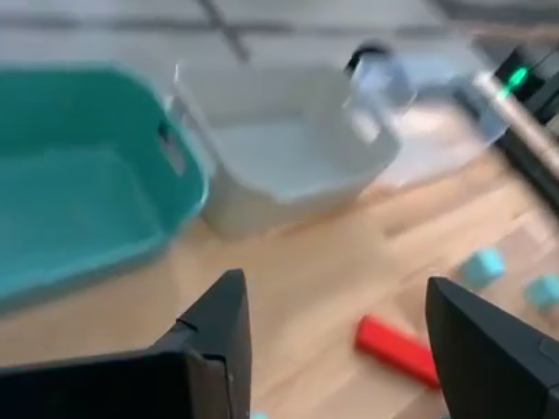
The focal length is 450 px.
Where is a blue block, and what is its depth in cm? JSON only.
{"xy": [484, 265], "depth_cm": 47.1}
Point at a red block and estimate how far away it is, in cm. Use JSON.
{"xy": [382, 342], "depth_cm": 37.1}
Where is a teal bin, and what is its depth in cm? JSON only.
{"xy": [50, 184], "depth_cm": 32.9}
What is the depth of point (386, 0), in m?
2.903
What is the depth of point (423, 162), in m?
0.576
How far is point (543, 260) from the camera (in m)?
0.577
